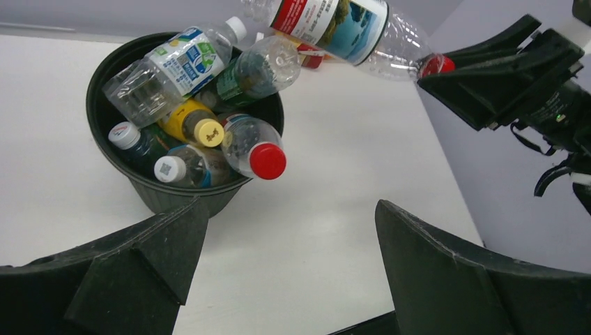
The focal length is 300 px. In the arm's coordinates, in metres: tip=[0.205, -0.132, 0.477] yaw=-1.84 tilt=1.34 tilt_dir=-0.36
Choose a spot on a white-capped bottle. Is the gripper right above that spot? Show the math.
White-capped bottle: pixel (181, 65)
Spot straight below the gripper: (209, 282)
Gap right in the picture ~ -0.086 m
Gap up in the picture ~ 0.223 m
Picture right, in the arm's axes = (cos(yaw), sin(yaw)) = (cos(-1.84), sin(-1.84)) = (-0.266, -0.964)
Picture up, in the arm's axes = (-sin(yaw), cos(yaw)) = (0.964, -0.266)
Move = gap right * picture right + gap up * picture up = -0.086 * (-0.266, -0.964) + 0.223 * (0.964, -0.266) = (0.238, 0.024) m
New position = tip + move = (0.205, -0.132) + (0.238, 0.024) = (0.443, -0.108) m
Length of the move = sqrt(0.238**2 + 0.024**2) = 0.239 m
Lined up (within 0.02 m)? 0.239 >= 0.02, so no
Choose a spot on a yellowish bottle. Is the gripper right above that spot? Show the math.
Yellowish bottle: pixel (192, 125)
Spot straight below the gripper: (209, 282)
Gap right in the picture ~ -0.062 m
Gap up in the picture ~ 0.147 m
Picture right, in the arm's axes = (cos(yaw), sin(yaw)) = (cos(-1.84), sin(-1.84)) = (-0.266, -0.964)
Picture up, in the arm's axes = (-sin(yaw), cos(yaw)) = (0.964, -0.266)
Move = gap right * picture right + gap up * picture up = -0.062 * (-0.266, -0.964) + 0.147 * (0.964, -0.266) = (0.158, 0.021) m
New position = tip + move = (0.205, -0.132) + (0.158, 0.021) = (0.363, -0.111) m
Length of the move = sqrt(0.158**2 + 0.021**2) = 0.159 m
Lined up (within 0.02 m)? 0.159 >= 0.02, so no
